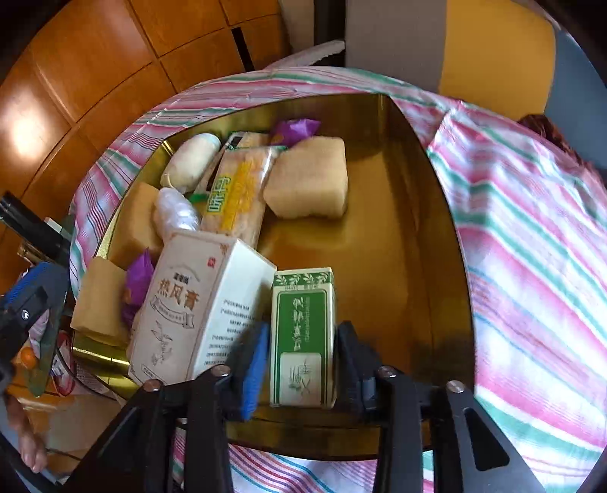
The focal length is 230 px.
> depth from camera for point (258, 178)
The camera is 6.5 in from point (258, 178).
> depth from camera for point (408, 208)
The camera is 6.6 in from point (408, 208).
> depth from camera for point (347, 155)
The camera is 8.3 in from point (347, 155).
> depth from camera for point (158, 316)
The camera is 4.0 in from point (158, 316).
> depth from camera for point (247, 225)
The camera is 6.3 in from point (247, 225).
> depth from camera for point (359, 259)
The camera is 6.3 in from point (359, 259).
